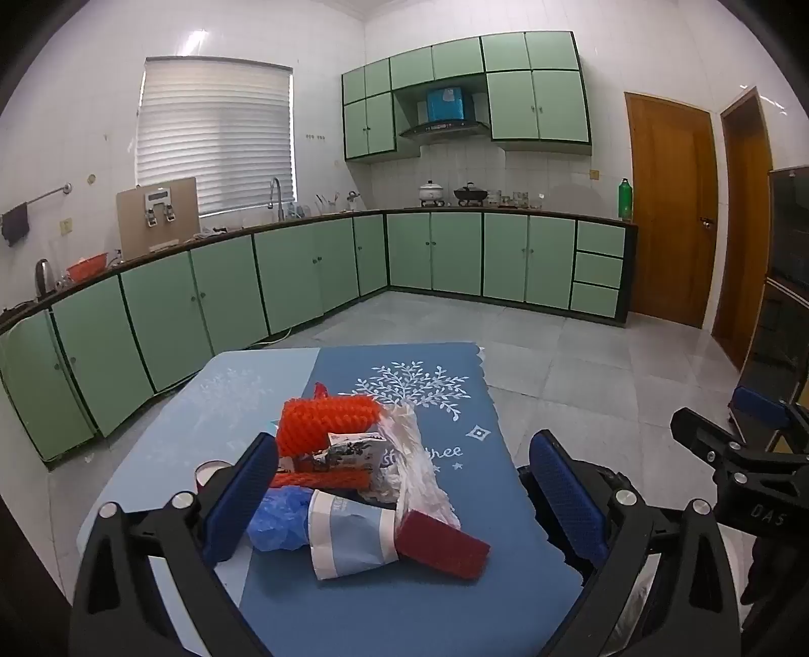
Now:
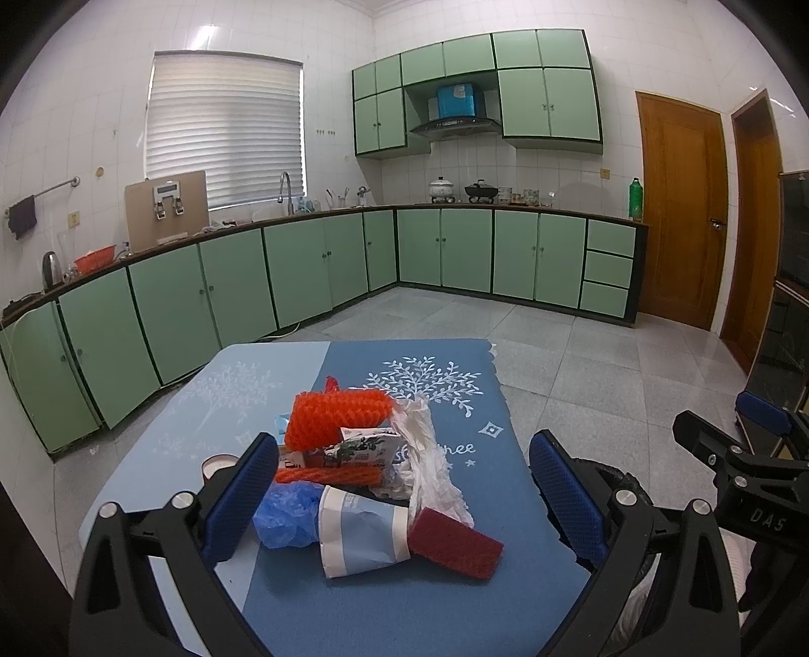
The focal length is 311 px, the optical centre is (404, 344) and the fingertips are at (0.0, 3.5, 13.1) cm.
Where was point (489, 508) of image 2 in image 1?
[476, 510]
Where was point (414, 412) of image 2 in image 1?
[400, 417]
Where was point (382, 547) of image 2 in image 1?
[371, 549]
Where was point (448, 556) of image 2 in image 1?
[436, 557]
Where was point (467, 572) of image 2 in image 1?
[455, 573]
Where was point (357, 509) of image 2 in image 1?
[346, 512]
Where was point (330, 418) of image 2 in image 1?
[318, 424]
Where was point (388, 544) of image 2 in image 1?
[376, 546]
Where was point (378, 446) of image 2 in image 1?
[364, 451]
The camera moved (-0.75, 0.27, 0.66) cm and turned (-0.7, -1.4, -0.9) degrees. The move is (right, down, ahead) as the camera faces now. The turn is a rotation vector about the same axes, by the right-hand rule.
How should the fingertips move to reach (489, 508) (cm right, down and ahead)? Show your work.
Same point in image 1: (476, 510)
Lens distortion: too large to triangulate
Estimated depth ≈ 27.7 cm
Right of the camera ≈ 8.6 cm
Down from the camera ≈ 16.8 cm
From the fingertips = (right, down, depth) - fingertips = (8.6, 16.8, 27.7) - (0.0, 3.5, 13.1) = (8.6, 13.3, 14.6) cm
Between the fingers? no
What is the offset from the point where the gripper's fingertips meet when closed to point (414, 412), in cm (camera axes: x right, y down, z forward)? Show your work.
Same point in image 1: (400, 417)
Lens distortion: small
With the camera's turn undone = (400, 417) rotated by (0.7, 1.4, 0.9) degrees = (406, 413)
Disparity in x = 406 - 414 = -8 px, too small to triangulate
Estimated depth ≈ 31.0 cm
Right of the camera = (x - centre x) · depth / focal length = (414 - 404) · 31.0 / 311 = 1.0 cm
Down from the camera = (y - centre y) · depth / focal length = (412 - 344) · 31.0 / 311 = 6.8 cm
From the fingertips = (right, down, depth) - fingertips = (1.0, 6.8, 31.0) - (0.0, 3.5, 13.1) = (1.0, 3.3, 17.9) cm
Between the fingers? no
